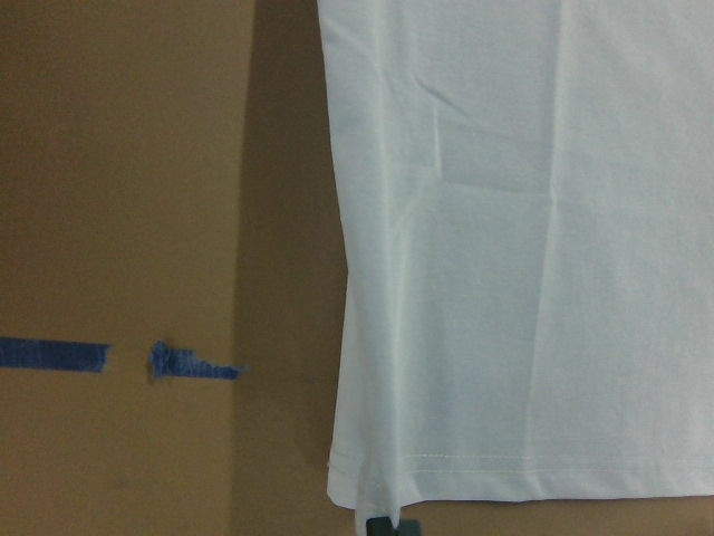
How far does point (27, 292) lie from the point of view of this shot?
A) 14.3 in
B) 7.0 in
=> B) 7.0 in
Not the pixel distance, the real one: how far is point (697, 204) from point (341, 494)?
A) 18.1 in
B) 9.1 in
=> B) 9.1 in
Distance from camera: which is greater, point (465, 82) or point (697, 204)?
A) point (697, 204)
B) point (465, 82)
=> A) point (697, 204)
which one is more distant point (473, 145) or point (216, 293)
A) point (473, 145)
B) point (216, 293)
=> A) point (473, 145)
